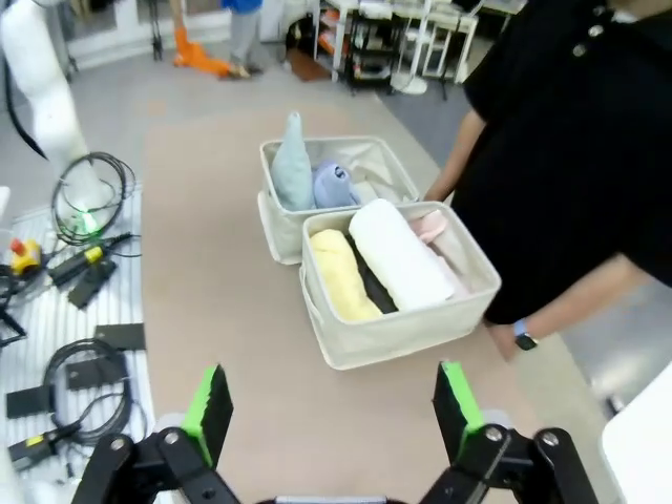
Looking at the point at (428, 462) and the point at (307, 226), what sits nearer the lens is the point at (428, 462).
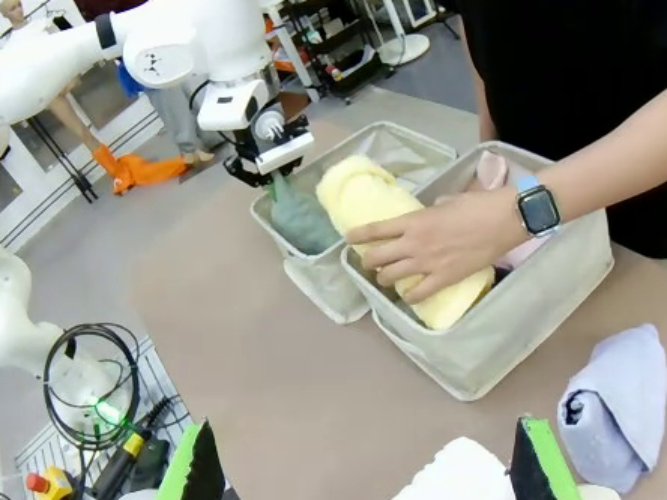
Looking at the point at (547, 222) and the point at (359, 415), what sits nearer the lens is the point at (547, 222).
